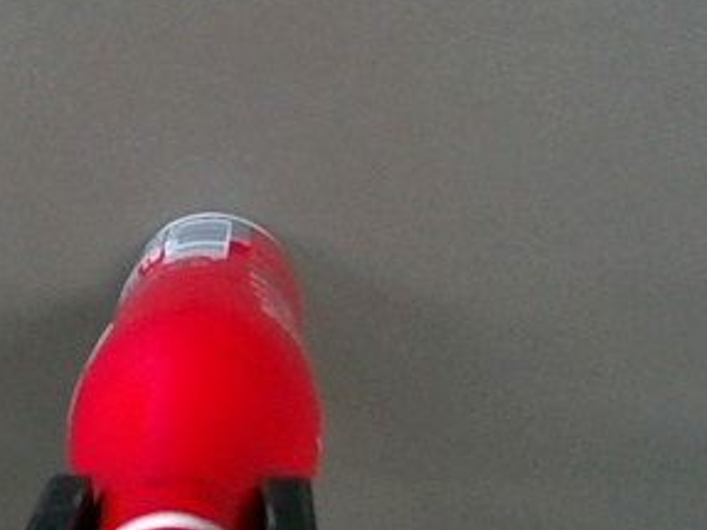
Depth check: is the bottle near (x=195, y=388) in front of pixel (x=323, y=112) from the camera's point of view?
yes
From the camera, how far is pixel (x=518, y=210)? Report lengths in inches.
roughly 12.0 inches
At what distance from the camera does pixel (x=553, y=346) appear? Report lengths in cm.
roughly 31.6 centimeters
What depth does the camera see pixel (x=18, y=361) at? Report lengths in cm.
roughly 29.3 centimeters
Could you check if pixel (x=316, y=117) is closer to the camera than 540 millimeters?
yes
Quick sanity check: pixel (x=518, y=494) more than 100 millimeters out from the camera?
yes
